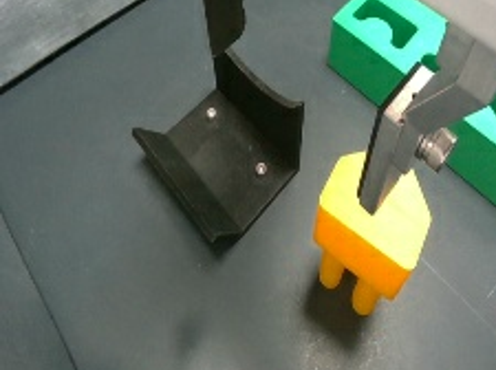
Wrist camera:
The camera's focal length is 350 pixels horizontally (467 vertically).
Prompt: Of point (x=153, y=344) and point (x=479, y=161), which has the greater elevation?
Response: point (x=479, y=161)

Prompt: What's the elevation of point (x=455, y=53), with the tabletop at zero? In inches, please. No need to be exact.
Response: 9 inches

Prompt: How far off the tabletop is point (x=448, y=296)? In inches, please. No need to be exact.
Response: 0 inches

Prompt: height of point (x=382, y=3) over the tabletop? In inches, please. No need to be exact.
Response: 2 inches

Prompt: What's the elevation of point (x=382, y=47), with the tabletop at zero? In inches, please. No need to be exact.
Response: 2 inches

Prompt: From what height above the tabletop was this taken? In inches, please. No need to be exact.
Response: 11 inches

